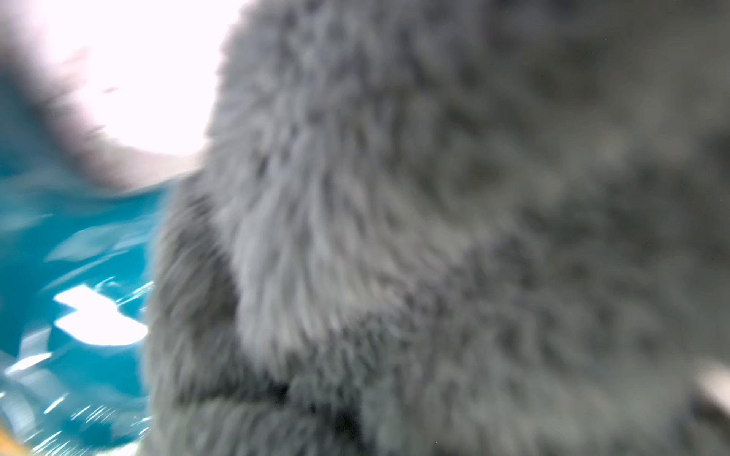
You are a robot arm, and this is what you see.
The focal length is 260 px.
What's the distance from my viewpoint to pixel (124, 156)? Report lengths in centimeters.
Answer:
about 12.8 cm
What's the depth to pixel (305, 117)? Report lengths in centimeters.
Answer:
about 6.2 cm
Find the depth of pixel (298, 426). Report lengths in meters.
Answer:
about 0.062 m
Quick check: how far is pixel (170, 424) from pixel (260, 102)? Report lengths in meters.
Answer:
about 0.080 m
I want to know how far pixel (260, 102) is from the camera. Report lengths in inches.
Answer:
about 2.6 in
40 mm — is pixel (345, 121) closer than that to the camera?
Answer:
no
